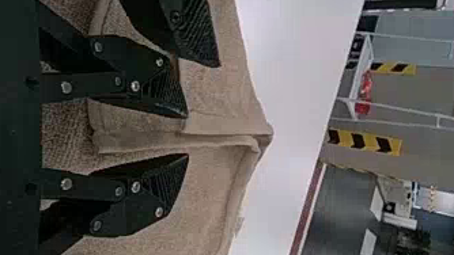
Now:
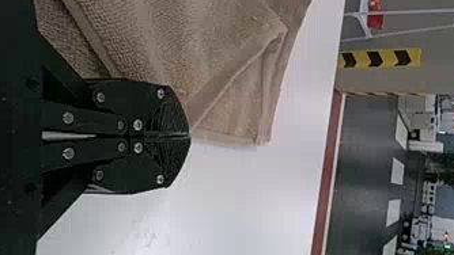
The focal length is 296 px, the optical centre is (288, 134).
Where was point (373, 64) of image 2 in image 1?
[355, 146]
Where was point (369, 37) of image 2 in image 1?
[355, 120]
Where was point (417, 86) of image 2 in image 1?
[396, 172]
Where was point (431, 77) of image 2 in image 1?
[409, 168]
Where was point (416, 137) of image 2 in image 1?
[391, 210]
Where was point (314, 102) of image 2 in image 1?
[276, 241]
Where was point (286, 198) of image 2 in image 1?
out of view
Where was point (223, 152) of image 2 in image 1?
out of view
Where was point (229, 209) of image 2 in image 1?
out of view
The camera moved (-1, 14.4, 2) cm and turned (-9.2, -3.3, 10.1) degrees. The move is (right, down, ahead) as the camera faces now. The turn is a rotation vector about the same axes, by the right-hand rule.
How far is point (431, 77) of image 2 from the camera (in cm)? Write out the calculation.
Same point in image 1: (409, 168)
Lens distortion: small
Without the rotation = (409, 168) rotated by (9.2, 3.3, -10.1) degrees = (429, 97)
Parallax in y = 97 - 77 = 20 px
Pixels from centre = 97 - 134 = -37 px
Depth = (focal length · move down - pixels from centre · move ahead) / parallax = (296 · 14.4 - (-37) · 2) / 20 = (4262.4 - (-74)) / 20 = 4336.4 / 20 = 216.8 cm
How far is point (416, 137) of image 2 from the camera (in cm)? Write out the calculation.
Same point in image 1: (391, 210)
Lens distortion: small
Without the rotation = (391, 210) rotated by (9.2, 3.3, -10.1) degrees = (416, 142)
Parallax in y = 142 - 137 = 5 px, too small to triangulate
Depth by eye ≈ 865.5 cm
